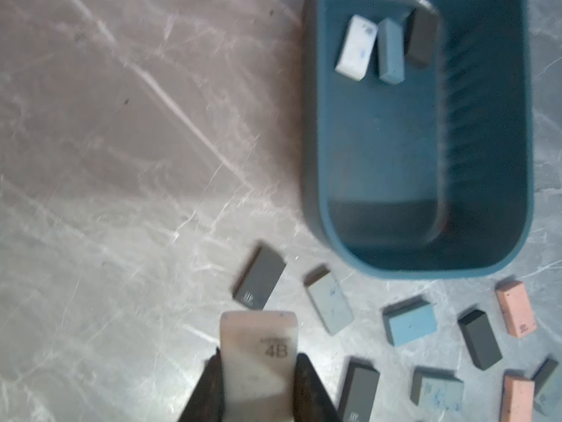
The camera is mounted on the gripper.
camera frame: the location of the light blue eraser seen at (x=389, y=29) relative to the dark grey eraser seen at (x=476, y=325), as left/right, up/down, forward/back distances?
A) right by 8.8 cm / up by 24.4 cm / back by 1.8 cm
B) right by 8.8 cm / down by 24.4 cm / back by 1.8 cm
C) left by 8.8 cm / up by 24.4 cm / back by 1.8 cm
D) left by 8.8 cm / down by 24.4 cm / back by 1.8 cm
C)

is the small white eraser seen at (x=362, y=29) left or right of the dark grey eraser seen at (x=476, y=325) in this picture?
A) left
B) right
A)

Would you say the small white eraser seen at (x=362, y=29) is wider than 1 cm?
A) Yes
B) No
A)

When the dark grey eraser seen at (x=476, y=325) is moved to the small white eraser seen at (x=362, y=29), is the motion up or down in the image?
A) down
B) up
B)

